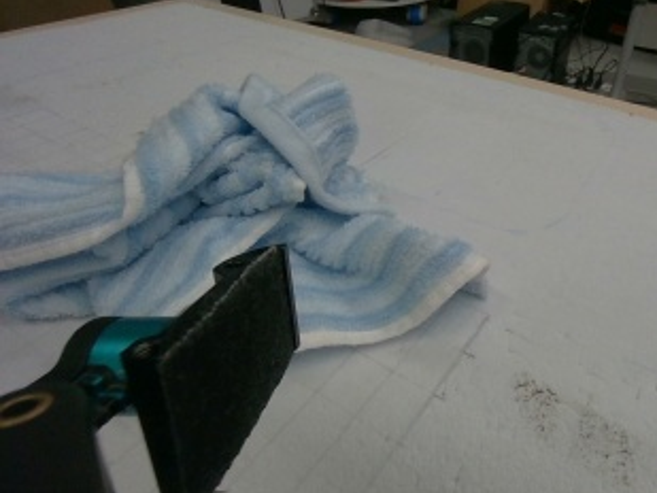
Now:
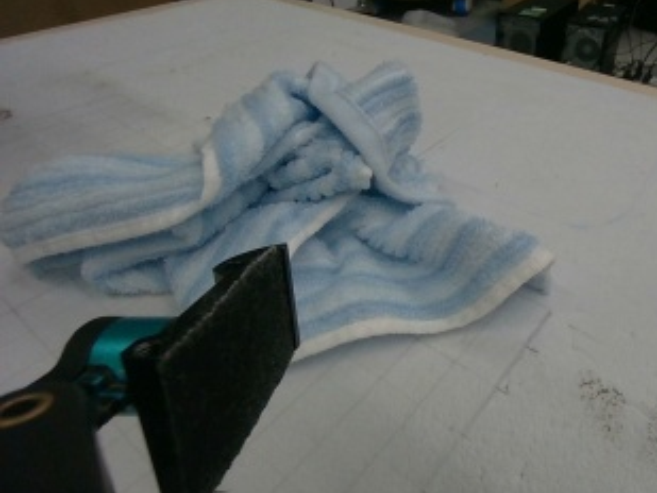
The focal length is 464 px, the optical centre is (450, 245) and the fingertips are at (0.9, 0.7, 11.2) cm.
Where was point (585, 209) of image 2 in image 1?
[524, 214]
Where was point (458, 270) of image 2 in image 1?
[394, 280]
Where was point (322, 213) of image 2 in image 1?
[256, 227]
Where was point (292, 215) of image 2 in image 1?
[225, 230]
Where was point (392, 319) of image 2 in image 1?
[328, 332]
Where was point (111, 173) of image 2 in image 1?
[24, 193]
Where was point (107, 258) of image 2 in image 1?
[22, 282]
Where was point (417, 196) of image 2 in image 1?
[354, 207]
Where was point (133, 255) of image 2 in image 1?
[51, 278]
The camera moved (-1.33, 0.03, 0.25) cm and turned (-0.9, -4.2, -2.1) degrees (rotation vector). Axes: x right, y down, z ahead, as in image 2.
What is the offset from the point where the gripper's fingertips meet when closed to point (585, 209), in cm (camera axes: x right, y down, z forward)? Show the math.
Same point in image 1: (524, 214)
Lens distortion: small
With the camera's turn undone = (524, 214) rotated by (0.9, 4.2, 2.1) degrees = (561, 210)
Disparity in x = 561 - 585 = -24 px
Pixels from centre = 561 - 450 = 111 px
Depth = (focal length * move right - pixels from centre * move ahead) / disparity = (464 * (-1.33) - 111 * 0.25) / (-24) = (-617.12 - 27.75) / (-24) = -644.87 / (-24) = 26.9 cm
Right of the camera = (x - centre x) * depth / focal length = (585 - 450) * 26.9 / 464 = 7.8 cm
Down from the camera = (y - centre y) * depth / focal length = (209 - 245) * 26.9 / 464 = -2.1 cm
Offset = (right, down, depth) - fingertips = (7.8, -2.1, 26.9) - (0.9, 0.7, 11.2) = (6.9, -2.8, 15.7) cm
Would the fingertips close on that exact spot? no
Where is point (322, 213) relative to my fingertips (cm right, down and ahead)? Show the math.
Same point in image 1: (256, 227)
Lens distortion: small
With the camera's turn undone = (256, 227) rotated by (0.9, 4.2, 2.1) degrees = (296, 214)
Disparity in x = 296 - 322 = -26 px
Pixels from centre = 296 - 450 = -154 px
Depth = (focal length * move right - pixels from centre * move ahead) / disparity = (464 * (-1.33) - (-154) * 0.25) / (-26) = (-617.12 - (-38.5)) / (-26) = -578.62 / (-26) = 22.3 cm
Right of the camera = (x - centre x) * depth / focal length = (322 - 450) * 22.3 / 464 = -6.2 cm
Down from the camera = (y - centre y) * depth / focal length = (213 - 245) * 22.3 / 464 = -1.5 cm
Offset = (right, down, depth) - fingertips = (-6.2, -1.5, 22.3) - (0.9, 0.7, 11.2) = (-7.1, -2.2, 11.1) cm
Would the fingertips close on that exact spot? no
